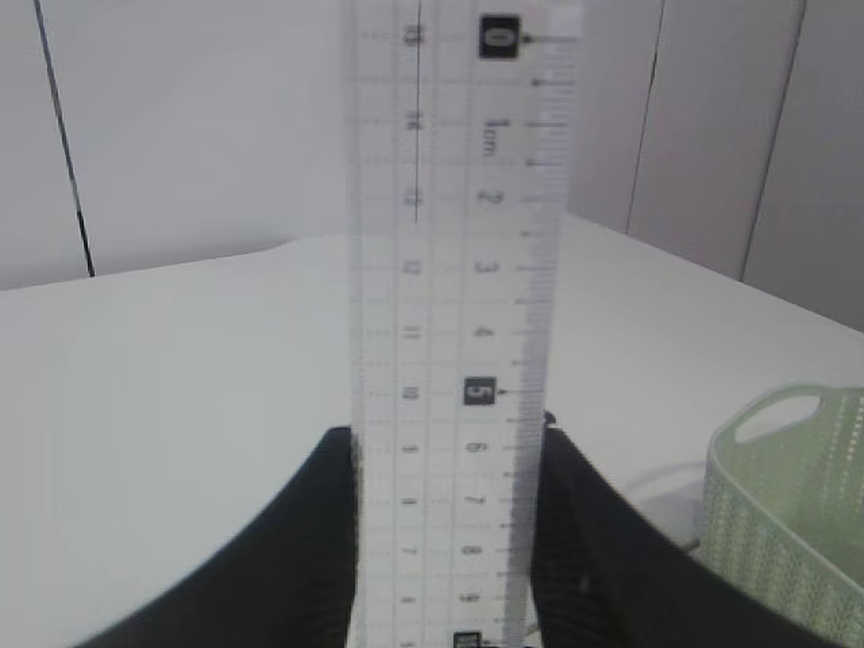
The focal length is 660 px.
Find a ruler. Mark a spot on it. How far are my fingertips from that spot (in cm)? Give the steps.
Where the fingertips would meet: at (445, 476), depth ≈ 12.0 cm
Ruler: at (461, 88), depth ≈ 9.1 cm
Ahead = object depth - fingertip depth = 9.1 - 12.0 = -2.9 cm
Right of the fingertips ≈ 0.2 cm
Down from the fingertips ≈ -6.1 cm
Straight-line distance = √(ahead² + right² + down²) = √((-2.9)² + 0.2² + (-6.1)²) = 6.8 cm
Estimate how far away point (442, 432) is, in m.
0.111
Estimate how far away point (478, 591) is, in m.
0.123
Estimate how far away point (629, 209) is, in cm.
108.5
